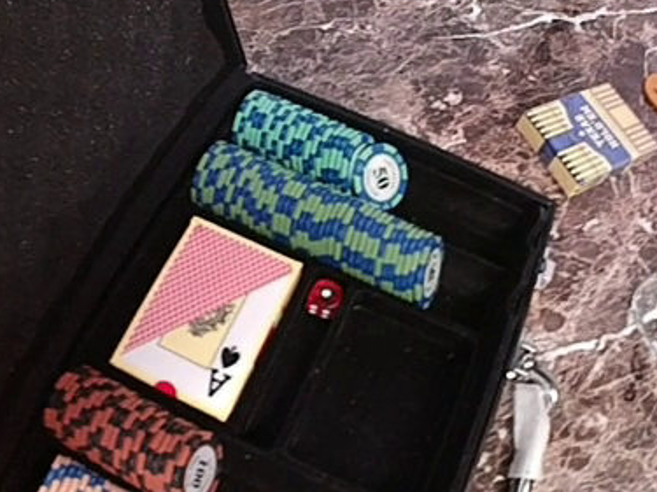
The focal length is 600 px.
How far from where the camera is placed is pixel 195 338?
0.29 meters

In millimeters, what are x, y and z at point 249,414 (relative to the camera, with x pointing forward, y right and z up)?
(290, -40, -83)

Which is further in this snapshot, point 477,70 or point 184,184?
point 477,70

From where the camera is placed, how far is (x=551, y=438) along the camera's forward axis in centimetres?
30.8

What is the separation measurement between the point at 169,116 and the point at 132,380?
0.472 ft

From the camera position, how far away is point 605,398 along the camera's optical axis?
1.053 feet

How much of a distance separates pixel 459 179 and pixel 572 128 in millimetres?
106

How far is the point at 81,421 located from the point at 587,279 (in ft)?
0.99

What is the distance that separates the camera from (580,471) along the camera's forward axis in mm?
300

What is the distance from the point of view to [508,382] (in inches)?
12.51

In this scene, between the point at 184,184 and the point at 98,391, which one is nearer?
the point at 98,391

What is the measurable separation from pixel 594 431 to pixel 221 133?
0.27 meters

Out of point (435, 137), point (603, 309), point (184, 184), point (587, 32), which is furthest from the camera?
point (587, 32)

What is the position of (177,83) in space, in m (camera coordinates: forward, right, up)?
(0.322, -0.085, 0.091)

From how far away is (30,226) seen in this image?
0.25 m

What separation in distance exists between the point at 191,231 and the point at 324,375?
10.3 cm

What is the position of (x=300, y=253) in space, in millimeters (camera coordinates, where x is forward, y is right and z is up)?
(318, -15, -4)

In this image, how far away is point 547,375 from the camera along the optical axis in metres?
0.32

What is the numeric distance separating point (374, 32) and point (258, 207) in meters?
0.20

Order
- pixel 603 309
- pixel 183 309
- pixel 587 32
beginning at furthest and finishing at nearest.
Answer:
pixel 587 32, pixel 603 309, pixel 183 309

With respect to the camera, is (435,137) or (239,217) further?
(435,137)

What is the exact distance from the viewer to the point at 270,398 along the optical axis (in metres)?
0.30

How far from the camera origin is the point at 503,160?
1.290ft
